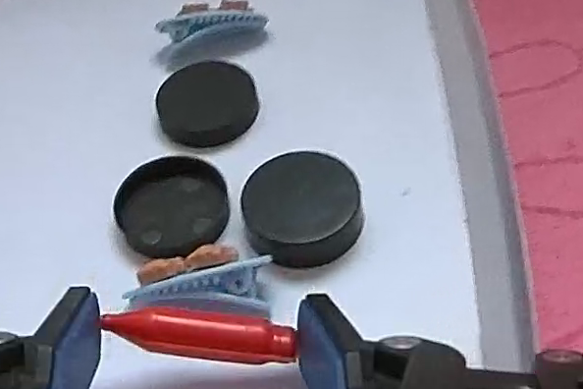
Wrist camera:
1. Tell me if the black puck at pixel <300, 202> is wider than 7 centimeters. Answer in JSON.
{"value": false}
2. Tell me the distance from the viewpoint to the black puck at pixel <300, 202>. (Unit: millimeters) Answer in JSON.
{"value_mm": 196}
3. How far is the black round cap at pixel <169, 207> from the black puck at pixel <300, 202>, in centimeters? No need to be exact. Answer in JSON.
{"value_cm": 4}
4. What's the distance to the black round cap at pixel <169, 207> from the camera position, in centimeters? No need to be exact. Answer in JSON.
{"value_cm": 21}
